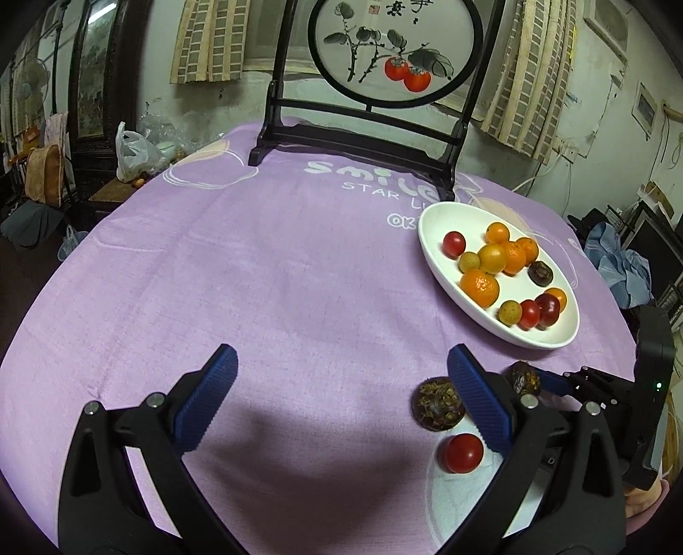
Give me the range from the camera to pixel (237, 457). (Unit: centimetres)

11.7

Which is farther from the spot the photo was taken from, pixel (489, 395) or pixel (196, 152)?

pixel (196, 152)

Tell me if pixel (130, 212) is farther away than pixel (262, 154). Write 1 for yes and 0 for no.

0

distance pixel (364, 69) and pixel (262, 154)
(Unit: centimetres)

22.7

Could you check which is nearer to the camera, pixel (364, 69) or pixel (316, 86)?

pixel (364, 69)

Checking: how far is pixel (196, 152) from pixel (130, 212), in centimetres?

18.9

